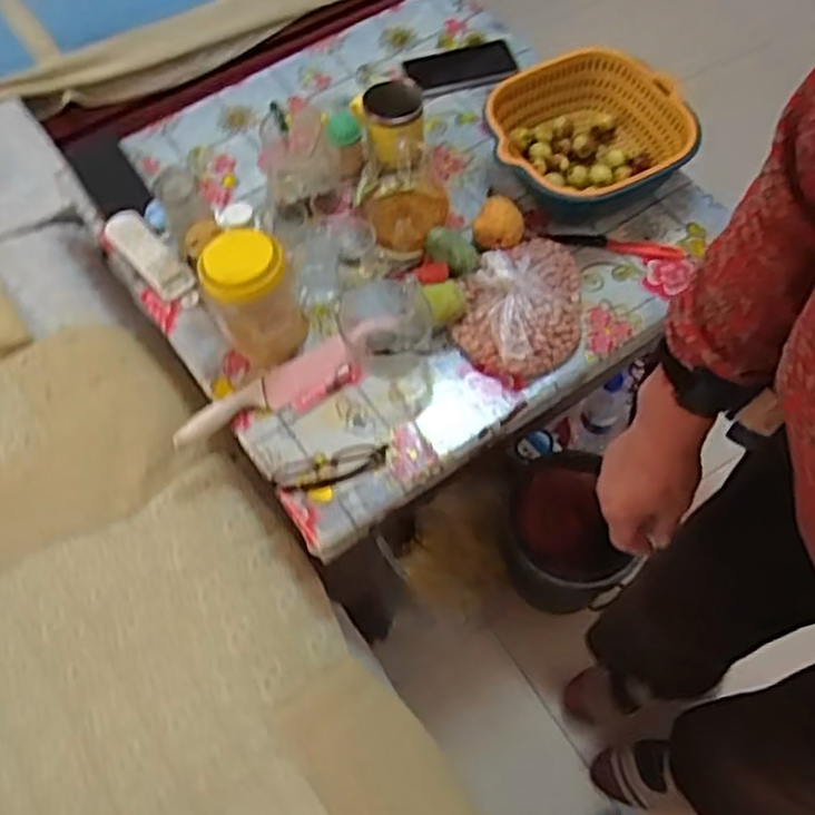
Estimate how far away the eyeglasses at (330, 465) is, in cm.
88.8
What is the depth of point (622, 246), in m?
1.024
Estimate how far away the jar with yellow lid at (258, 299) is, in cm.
91.0
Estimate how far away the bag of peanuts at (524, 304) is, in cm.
96.0
